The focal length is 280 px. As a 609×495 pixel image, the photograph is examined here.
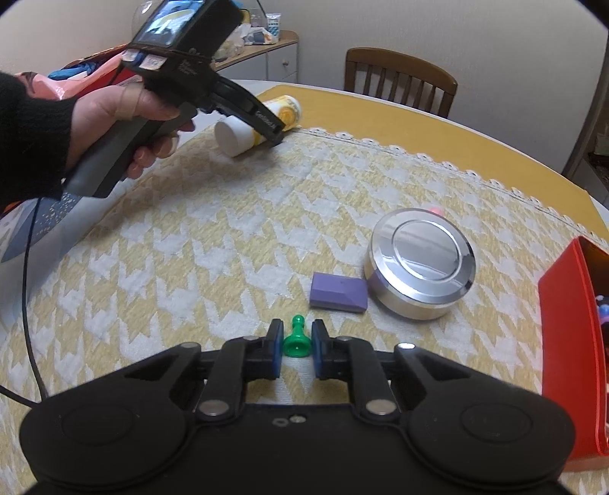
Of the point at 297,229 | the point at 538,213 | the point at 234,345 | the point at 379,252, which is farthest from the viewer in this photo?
the point at 538,213

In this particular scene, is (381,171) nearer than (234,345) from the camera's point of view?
No

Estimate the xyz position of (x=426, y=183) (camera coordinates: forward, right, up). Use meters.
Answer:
(0.279, 0.139, 0.084)

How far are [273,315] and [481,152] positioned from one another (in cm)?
39.7

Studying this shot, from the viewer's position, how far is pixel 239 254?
0.210m

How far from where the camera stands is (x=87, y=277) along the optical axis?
190 mm

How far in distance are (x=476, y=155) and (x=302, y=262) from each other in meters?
0.330

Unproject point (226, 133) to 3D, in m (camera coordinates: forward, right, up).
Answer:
(0.273, -0.077, 0.135)

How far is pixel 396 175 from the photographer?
0.933ft

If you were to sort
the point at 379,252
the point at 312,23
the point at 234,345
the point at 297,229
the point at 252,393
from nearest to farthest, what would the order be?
1. the point at 234,345
2. the point at 252,393
3. the point at 379,252
4. the point at 297,229
5. the point at 312,23

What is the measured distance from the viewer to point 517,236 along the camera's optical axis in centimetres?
23.6

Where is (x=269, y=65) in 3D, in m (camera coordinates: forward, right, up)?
(0.770, -0.098, 0.639)

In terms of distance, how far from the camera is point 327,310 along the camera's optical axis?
0.182 m

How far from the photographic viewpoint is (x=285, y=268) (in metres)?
0.204

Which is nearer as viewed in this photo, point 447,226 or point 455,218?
point 447,226

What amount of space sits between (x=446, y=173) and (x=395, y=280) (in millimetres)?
213

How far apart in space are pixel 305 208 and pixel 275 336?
150mm

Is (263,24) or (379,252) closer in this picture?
(379,252)

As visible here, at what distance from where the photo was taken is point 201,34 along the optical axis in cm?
14.7

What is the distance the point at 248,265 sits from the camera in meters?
0.204

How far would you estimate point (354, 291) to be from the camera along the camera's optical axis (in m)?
0.177

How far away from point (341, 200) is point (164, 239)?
0.525 feet

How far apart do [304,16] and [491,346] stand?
1223mm
